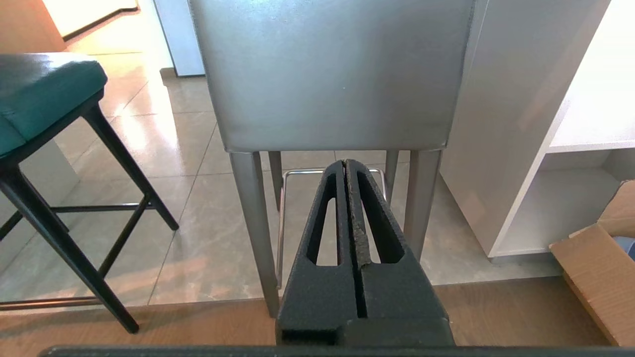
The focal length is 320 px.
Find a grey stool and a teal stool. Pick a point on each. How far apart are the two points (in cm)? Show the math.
Grey stool: pixel (334, 72), depth ≈ 44.7 cm
Teal stool: pixel (51, 82), depth ≈ 62.8 cm
Difference across the image ≈ 55.2 cm
Depth difference = 62.8 - 44.7 = 18.1 cm
Straight-line distance = √(difference across the image² + depth difference²) = √(55.2² + 18.1²) = 58.1 cm
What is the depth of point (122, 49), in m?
2.714
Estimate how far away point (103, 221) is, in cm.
114.7
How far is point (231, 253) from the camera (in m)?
1.027
